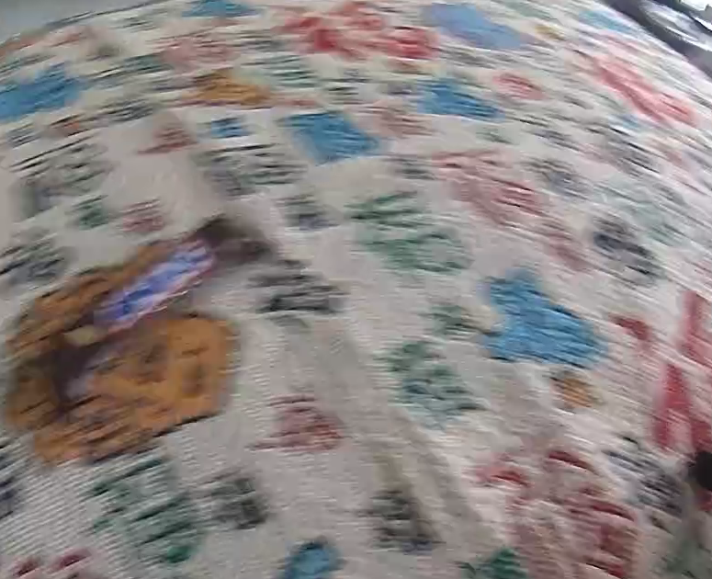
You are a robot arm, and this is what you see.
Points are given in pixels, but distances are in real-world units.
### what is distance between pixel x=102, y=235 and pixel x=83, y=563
About 15.0 cm apart.

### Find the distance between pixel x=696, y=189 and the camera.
Around 37.6 cm.

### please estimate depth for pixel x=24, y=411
Estimated at 18.2 cm.

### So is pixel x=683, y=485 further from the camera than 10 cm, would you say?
Yes

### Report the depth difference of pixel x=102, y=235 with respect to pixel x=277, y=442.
5.2 cm behind.

